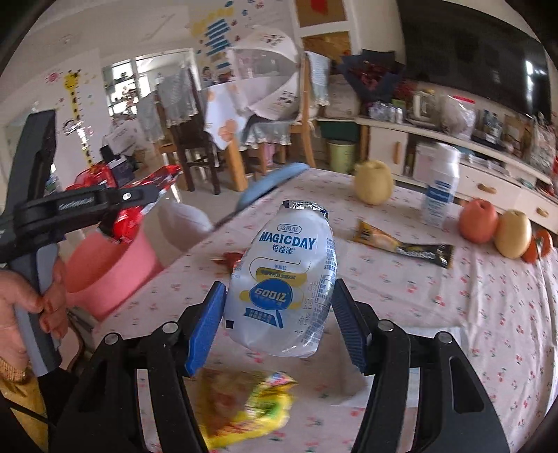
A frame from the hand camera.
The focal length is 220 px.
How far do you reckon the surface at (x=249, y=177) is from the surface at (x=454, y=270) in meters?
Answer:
1.601 m.
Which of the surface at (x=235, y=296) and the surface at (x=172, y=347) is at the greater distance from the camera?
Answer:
The surface at (x=235, y=296).
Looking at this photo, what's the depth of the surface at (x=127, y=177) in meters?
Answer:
2.434 m.
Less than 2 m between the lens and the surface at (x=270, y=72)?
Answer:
Yep.
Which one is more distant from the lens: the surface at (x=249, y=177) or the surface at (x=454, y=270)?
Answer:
The surface at (x=249, y=177).
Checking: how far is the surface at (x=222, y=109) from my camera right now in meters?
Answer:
1.145 m.
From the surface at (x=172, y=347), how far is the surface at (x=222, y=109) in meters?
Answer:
1.379 m.
